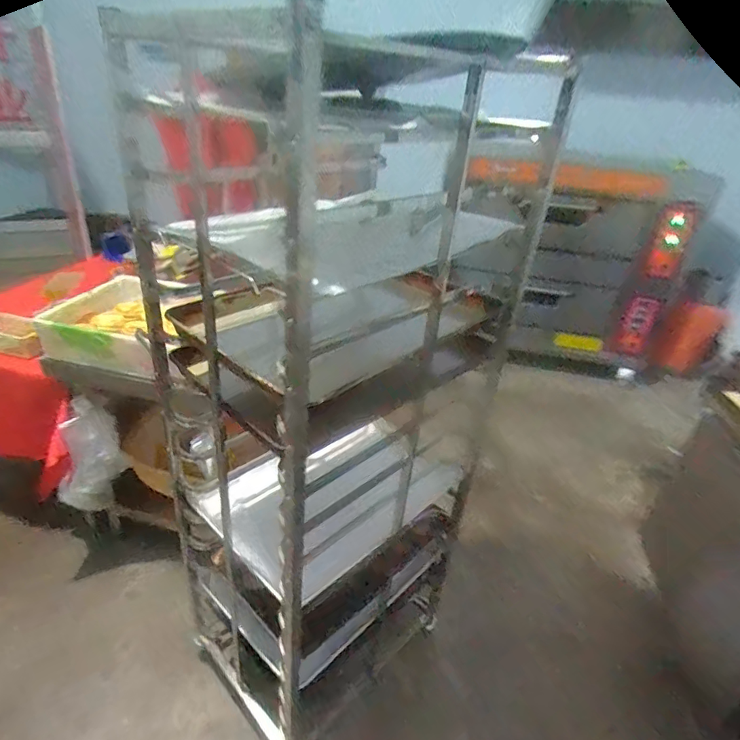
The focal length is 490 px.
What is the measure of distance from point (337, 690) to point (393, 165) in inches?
54.79

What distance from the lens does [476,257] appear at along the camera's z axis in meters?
0.95

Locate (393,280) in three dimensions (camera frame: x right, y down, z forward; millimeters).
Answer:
(38, -146, 813)

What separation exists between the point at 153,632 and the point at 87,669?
20.0 cm

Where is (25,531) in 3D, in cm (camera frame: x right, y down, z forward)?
(-131.1, 61.7, 180.9)

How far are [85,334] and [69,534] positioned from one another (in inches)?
37.51

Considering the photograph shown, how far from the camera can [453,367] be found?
38.72 inches

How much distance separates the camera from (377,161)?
3.607 feet

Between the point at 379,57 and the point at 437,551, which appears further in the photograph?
the point at 437,551

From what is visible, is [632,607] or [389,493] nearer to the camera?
[389,493]

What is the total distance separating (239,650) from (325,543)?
66.7 centimetres

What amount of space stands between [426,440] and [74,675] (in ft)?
4.25

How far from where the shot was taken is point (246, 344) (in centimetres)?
106.4

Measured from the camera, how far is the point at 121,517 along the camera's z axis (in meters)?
1.76

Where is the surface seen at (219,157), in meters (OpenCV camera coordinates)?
(-0.243, -0.344, 0.794)

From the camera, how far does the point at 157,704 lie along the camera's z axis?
1.37 metres

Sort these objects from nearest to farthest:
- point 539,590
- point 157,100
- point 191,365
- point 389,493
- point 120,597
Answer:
point 157,100, point 191,365, point 389,493, point 120,597, point 539,590

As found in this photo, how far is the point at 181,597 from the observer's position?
5.369 ft

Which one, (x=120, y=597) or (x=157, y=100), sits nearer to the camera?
(x=157, y=100)

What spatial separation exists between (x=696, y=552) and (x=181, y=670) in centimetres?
167.5

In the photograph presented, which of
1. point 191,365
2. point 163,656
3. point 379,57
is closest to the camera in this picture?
point 379,57

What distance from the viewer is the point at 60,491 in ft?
5.56

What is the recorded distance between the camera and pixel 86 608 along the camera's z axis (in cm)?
159.8
